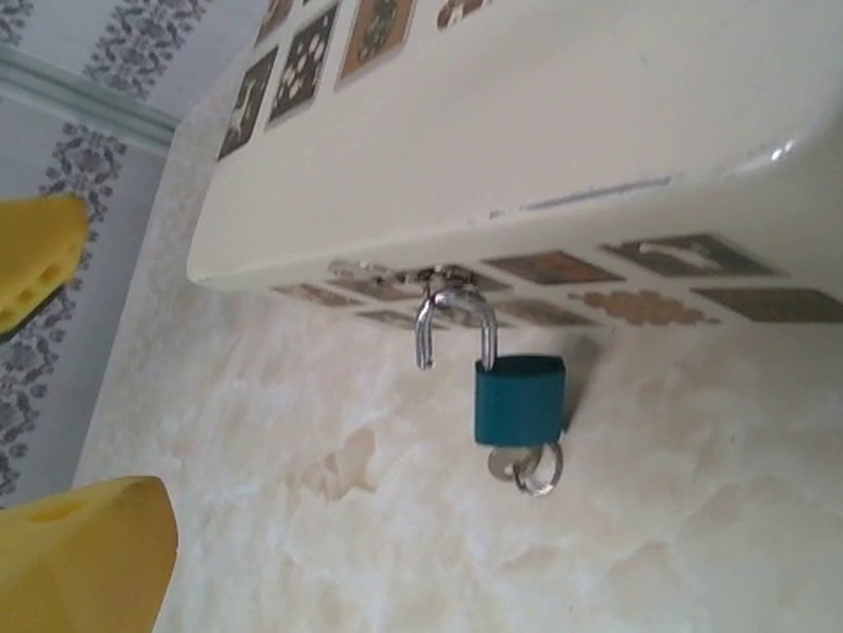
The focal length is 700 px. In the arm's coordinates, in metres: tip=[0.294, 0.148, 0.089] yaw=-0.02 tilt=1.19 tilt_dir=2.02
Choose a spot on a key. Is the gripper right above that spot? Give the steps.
Key: at (528, 468)
Going straight down, the gripper lands at: (812, 553)
Offset right in the picture ≈ -0.082 m
Offset up in the picture ≈ 0.031 m
Picture right, in the arm's axes = (cos(yaw), sin(yaw)) = (cos(-0.02), sin(-0.02)) = (1.000, -0.020)
Picture up, in the arm's axes = (-sin(yaw), cos(yaw)) = (0.020, 1.000)
Move = offset right × picture right + offset up × picture up = -0.082 × (1.000, -0.020) + 0.031 × (0.020, 1.000) = (-0.081, 0.033) m
New position = tip + move = (0.294, 0.148) + (-0.081, 0.033) = (0.213, 0.181) m
Length of the move = √((-0.081)² + 0.033²) = 0.087 m
Lined up (within 0.02 m)? 0.087 ≥ 0.02, so no
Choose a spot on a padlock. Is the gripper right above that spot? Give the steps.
Padlock: at (521, 401)
Going straight down, the gripper lands at: (812, 553)
Offset right in the picture ≈ -0.061 m
Offset up in the picture ≈ 0.042 m
Picture right, in the arm's axes = (cos(yaw), sin(yaw)) = (cos(-0.02), sin(-0.02)) = (1.000, -0.020)
Picture up, in the arm's axes = (-sin(yaw), cos(yaw)) = (0.020, 1.000)
Move = offset right × picture right + offset up × picture up = -0.061 × (1.000, -0.020) + 0.042 × (0.020, 1.000) = (-0.060, 0.043) m
New position = tip + move = (0.294, 0.148) + (-0.060, 0.043) = (0.234, 0.191) m
Length of the move = √((-0.060)² + 0.043²) = 0.074 m
Lined up (within 0.02 m)? 0.074 ≥ 0.02, so no
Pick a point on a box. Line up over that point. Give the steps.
Box: at (690, 119)
Going straight down, the gripper lands at: (812, 553)
Offset right in the picture ≈ 0.037 m, ignoring height (the point only appears left of the landing spot because of the viewpoint)
Offset up in the picture ≈ 0.042 m
Picture right, in the arm's axes = (cos(yaw), sin(yaw)) = (cos(-0.02), sin(-0.02)) = (1.000, -0.020)
Picture up, in the arm's axes = (-sin(yaw), cos(yaw)) = (0.020, 1.000)
Move = offset right × picture right + offset up × picture up = 0.037 × (1.000, -0.020) + 0.042 × (0.020, 1.000) = (0.038, 0.041) m
New position = tip + move = (0.294, 0.148) + (0.038, 0.041) = (0.332, 0.189) m
Length of the move = √(0.038² + 0.041²) = 0.056 m
Lined up already (within 0.02 m)? 0.056 ≥ 0.02, so no
